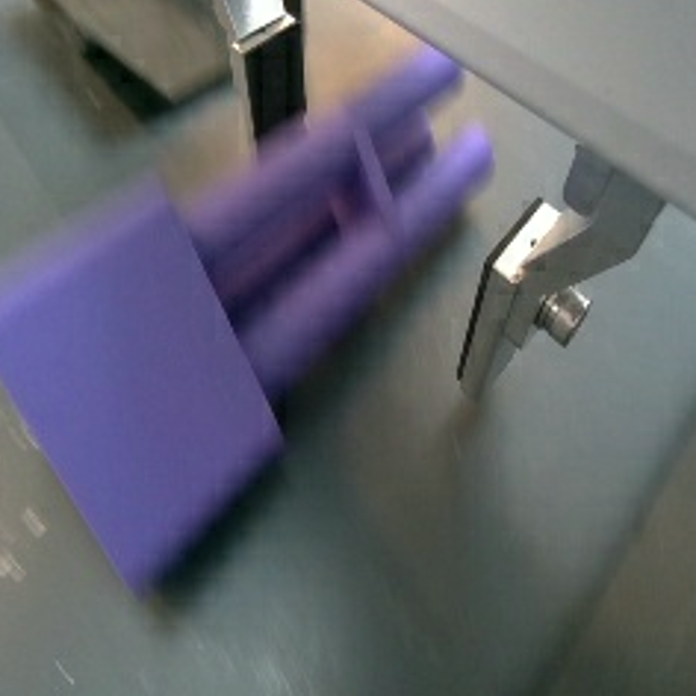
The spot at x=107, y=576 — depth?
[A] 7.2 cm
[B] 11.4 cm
B
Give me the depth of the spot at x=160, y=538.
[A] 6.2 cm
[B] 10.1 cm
B
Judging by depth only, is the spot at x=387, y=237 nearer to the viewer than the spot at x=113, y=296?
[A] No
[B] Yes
A
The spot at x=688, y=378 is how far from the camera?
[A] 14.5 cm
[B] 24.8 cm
A
